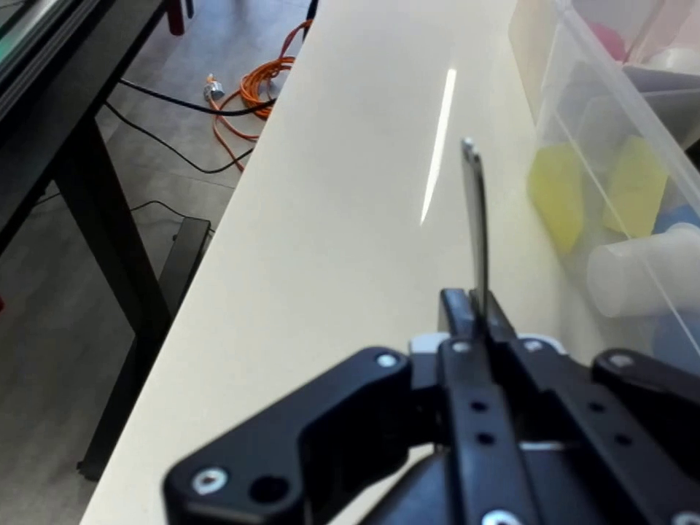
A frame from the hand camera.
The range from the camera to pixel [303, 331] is 264 mm.
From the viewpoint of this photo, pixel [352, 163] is 332 mm away.
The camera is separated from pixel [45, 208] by 1332 mm.
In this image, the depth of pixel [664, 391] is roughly 107 mm.
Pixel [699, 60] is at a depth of 344 mm.
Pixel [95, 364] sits 1125 mm from the camera.
